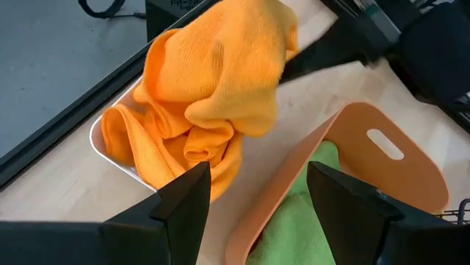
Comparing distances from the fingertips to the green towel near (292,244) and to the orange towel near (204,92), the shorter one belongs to the orange towel.
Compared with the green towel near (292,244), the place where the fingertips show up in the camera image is higher.
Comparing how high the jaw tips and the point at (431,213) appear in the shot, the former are higher.
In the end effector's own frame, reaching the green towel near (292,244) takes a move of 52 mm right, 151 mm down and 114 mm forward.
